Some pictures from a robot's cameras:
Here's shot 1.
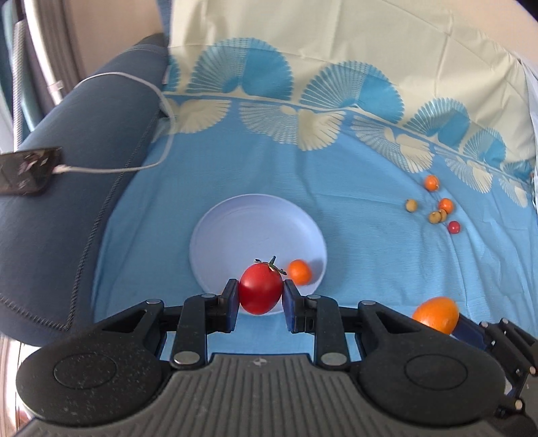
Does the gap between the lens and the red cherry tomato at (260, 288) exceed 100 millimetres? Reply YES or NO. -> YES.
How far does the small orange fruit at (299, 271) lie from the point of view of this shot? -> 326 millimetres.
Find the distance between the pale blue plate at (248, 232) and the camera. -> 383 millimetres.
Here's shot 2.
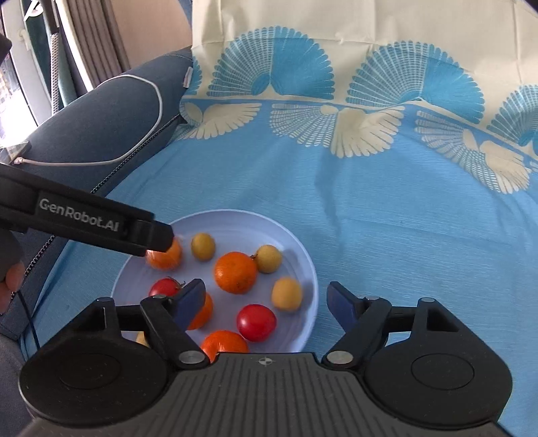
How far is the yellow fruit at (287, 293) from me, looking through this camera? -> 194 millimetres.
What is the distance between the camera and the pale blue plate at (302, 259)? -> 215 millimetres.
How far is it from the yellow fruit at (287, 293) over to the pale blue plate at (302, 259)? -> 36 millimetres.
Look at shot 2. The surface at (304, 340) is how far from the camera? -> 168 millimetres.
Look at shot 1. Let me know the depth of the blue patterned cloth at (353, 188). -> 463 millimetres.
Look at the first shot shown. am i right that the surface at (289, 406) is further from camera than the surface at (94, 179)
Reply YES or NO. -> NO.
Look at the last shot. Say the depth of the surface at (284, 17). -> 356 millimetres.
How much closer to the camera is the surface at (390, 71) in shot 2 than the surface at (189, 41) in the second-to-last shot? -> 92 millimetres.
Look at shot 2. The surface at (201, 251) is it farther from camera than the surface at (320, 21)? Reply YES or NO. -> NO.
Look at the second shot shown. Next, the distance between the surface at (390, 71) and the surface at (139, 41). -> 841 millimetres.
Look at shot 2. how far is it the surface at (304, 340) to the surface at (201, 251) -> 131 millimetres.
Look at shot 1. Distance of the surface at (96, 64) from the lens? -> 635 millimetres.
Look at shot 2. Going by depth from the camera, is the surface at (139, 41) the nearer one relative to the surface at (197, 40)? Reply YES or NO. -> NO.
